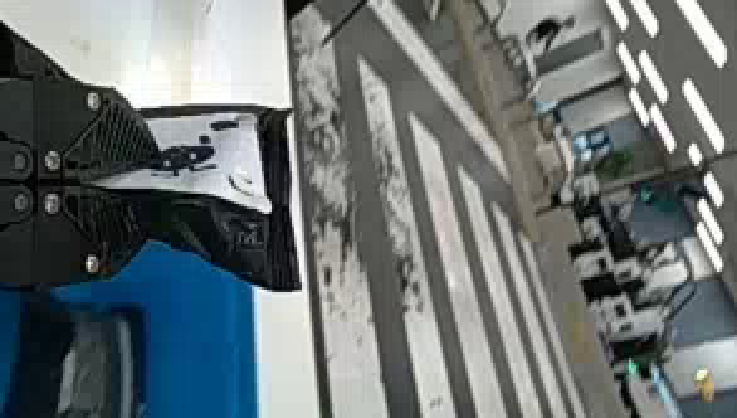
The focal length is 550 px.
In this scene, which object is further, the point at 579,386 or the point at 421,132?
the point at 579,386

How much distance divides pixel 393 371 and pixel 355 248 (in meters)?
0.539

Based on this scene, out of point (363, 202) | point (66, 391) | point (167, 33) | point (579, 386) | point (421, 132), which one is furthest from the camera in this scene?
point (579, 386)

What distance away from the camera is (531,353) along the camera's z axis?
4.552 m

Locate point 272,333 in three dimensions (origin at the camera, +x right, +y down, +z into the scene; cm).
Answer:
(-8.1, 10.4, 45.7)

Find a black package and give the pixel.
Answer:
(222, 240)

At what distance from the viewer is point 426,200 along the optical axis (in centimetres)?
356.8

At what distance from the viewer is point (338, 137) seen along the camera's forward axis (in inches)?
105.22

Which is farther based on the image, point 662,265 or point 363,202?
point 662,265

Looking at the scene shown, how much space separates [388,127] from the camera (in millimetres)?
3431

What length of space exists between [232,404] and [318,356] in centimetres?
163.5

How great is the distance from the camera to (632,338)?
6.997 meters

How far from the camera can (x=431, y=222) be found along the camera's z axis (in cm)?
349.9

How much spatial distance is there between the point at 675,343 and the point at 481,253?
411.2cm

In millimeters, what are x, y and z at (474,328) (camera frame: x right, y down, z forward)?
(645, 736, 3478)

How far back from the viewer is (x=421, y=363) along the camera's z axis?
102.61 inches

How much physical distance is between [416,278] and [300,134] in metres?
1.055

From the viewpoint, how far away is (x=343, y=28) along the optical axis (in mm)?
3351
